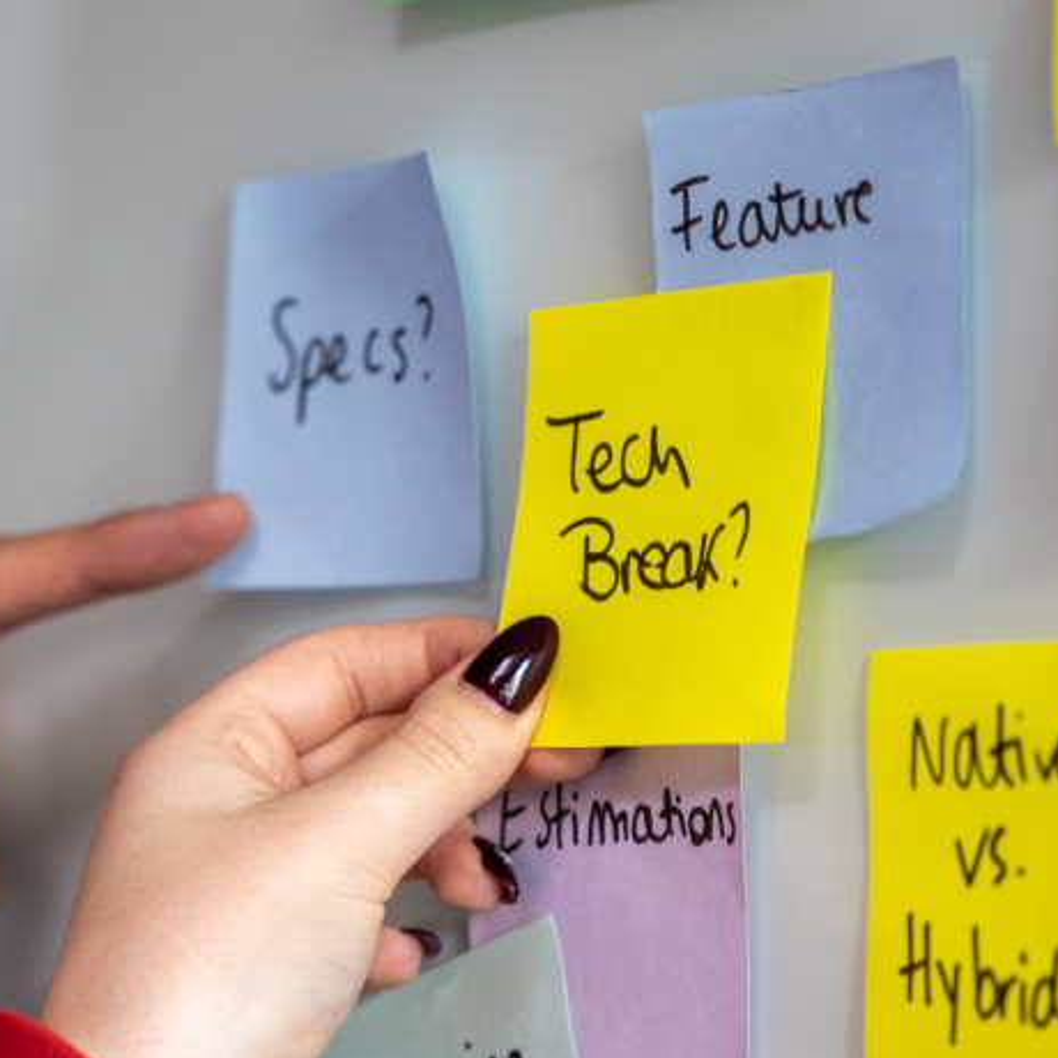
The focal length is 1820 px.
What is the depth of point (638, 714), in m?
0.305
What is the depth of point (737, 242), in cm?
31.0
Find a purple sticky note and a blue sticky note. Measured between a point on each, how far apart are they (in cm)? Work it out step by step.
Purple sticky note: pixel (642, 918), depth ~ 32.0 cm
Blue sticky note: pixel (856, 231), depth ~ 29.9 cm
Gap in the image plane ~ 12.1 cm
Depth gap = 32.0 - 29.9 = 2.1 cm
Distance = sqrt(gap in the image plane**2 + depth gap**2) = sqrt(12.1**2 + 2.1**2) = 12.3 cm
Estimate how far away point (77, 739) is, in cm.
40.5
